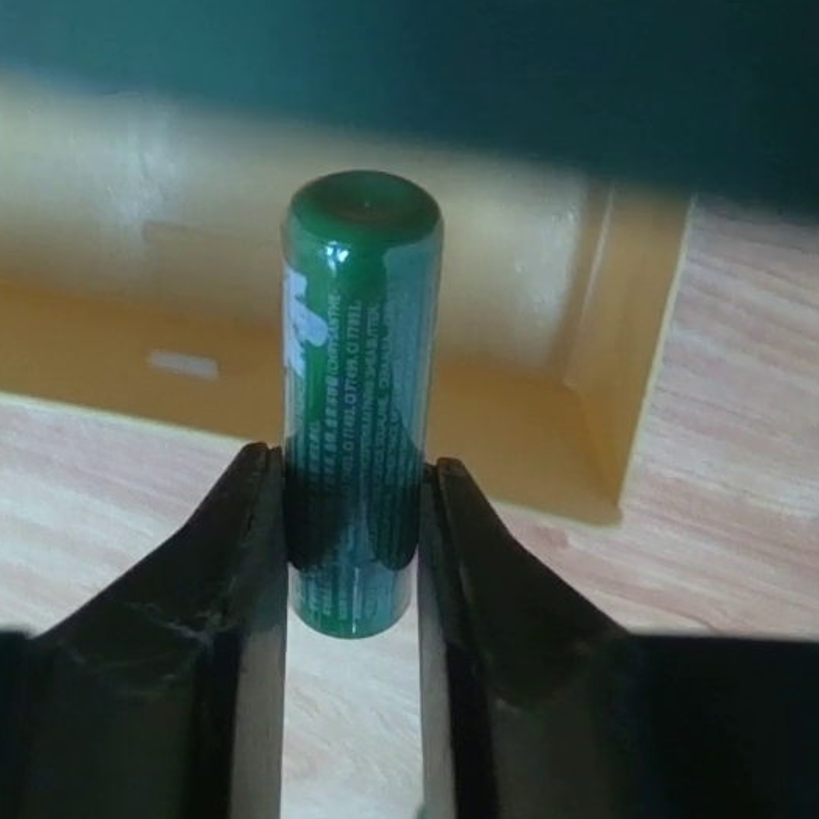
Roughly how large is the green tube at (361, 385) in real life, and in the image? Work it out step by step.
True span ≈ 6.0 cm
Opposite edges: (361, 172), (361, 635)
Span in the image = 635 − 172 = 463 px
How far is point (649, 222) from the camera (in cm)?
23.5
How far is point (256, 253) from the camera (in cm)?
24.6
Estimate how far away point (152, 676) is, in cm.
6.9
